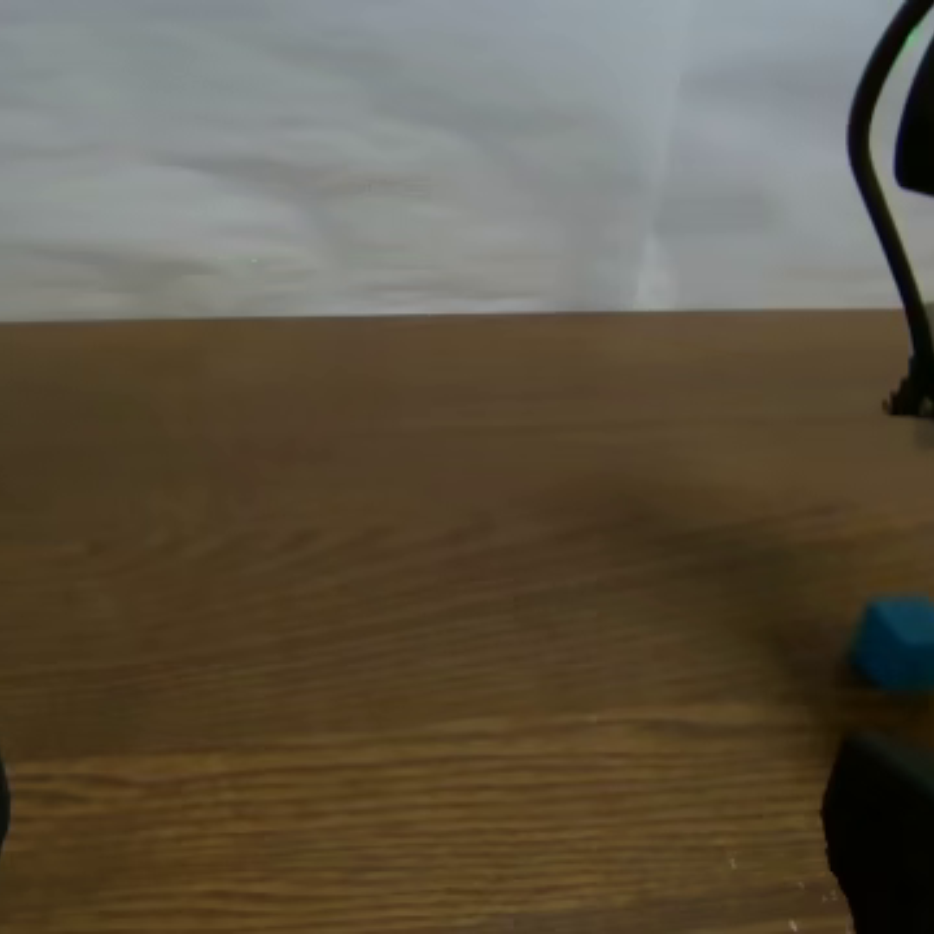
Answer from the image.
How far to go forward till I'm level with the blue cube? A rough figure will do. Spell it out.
eight inches
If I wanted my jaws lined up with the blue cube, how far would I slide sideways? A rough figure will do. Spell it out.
seven inches right
